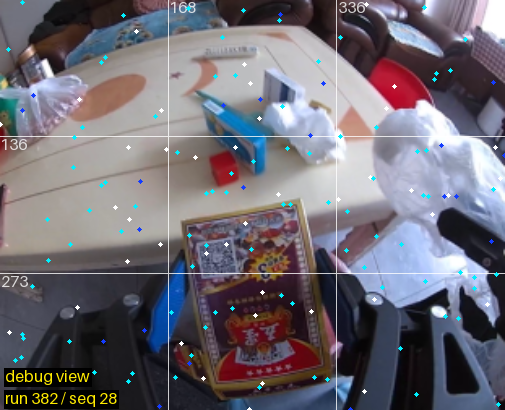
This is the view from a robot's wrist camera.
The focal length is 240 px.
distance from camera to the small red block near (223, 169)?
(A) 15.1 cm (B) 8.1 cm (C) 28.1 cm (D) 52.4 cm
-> (C) 28.1 cm
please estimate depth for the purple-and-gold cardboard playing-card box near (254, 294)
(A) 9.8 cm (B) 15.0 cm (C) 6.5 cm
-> (A) 9.8 cm
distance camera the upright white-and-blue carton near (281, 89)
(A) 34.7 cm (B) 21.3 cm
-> (A) 34.7 cm
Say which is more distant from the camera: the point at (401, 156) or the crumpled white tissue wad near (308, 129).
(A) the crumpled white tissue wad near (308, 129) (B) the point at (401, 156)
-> (A) the crumpled white tissue wad near (308, 129)
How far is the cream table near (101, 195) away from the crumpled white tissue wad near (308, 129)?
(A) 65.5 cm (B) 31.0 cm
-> (B) 31.0 cm
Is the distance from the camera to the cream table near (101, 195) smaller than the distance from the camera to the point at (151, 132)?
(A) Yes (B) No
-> (A) Yes
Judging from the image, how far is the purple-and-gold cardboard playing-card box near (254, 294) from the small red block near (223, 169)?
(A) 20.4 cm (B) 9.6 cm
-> (A) 20.4 cm
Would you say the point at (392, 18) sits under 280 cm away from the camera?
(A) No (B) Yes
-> (B) Yes
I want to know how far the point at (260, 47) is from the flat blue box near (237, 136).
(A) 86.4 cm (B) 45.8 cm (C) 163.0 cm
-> (B) 45.8 cm
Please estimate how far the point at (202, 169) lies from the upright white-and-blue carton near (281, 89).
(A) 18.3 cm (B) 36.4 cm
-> (A) 18.3 cm
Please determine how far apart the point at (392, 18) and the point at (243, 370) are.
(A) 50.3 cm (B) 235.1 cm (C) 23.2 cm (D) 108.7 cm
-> (B) 235.1 cm
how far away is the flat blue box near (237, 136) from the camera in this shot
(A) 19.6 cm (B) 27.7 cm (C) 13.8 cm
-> (B) 27.7 cm
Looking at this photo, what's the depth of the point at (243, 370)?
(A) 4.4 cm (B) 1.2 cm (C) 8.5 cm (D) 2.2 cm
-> (C) 8.5 cm
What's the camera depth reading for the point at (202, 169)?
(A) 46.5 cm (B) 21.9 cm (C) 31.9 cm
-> (C) 31.9 cm
